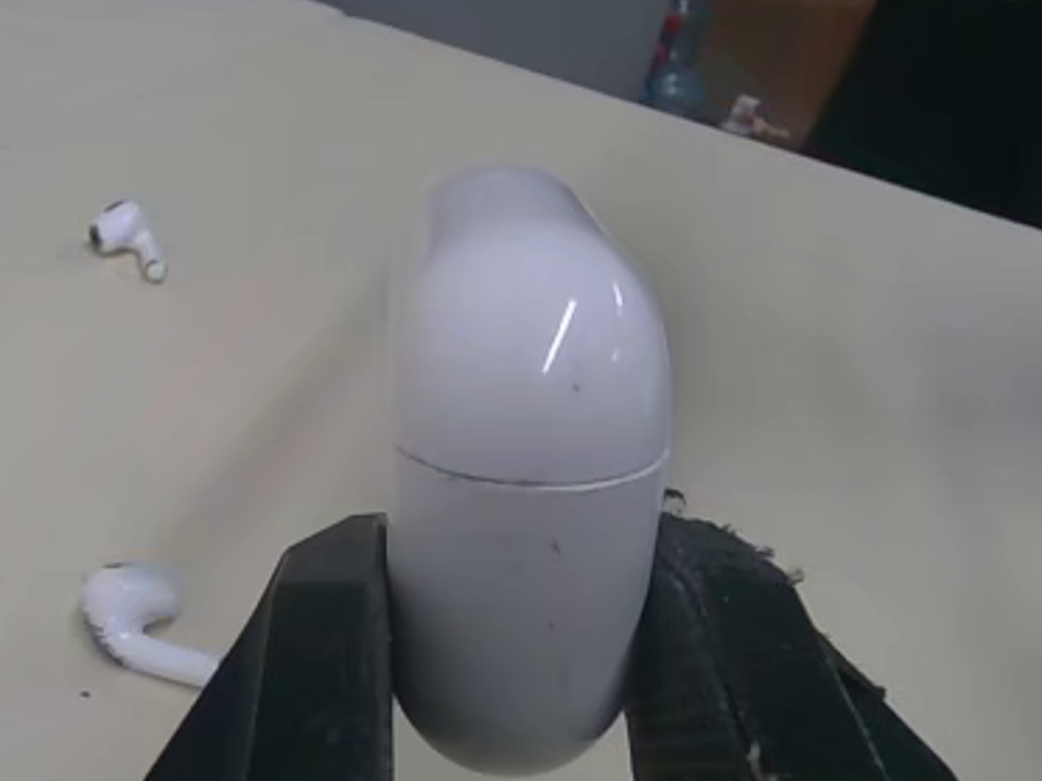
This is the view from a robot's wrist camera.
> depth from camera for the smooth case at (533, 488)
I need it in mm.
71mm.
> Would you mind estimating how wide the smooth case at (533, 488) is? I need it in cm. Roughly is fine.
2cm.
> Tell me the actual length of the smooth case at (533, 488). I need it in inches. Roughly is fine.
2in.
